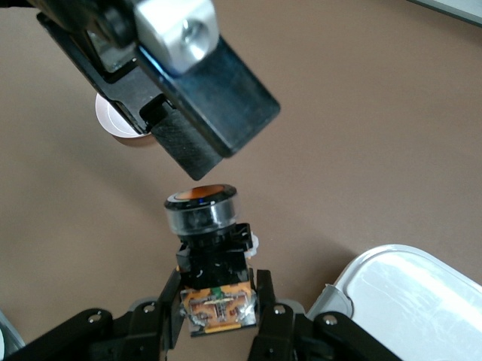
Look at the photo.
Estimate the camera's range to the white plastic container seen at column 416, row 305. 288 mm.
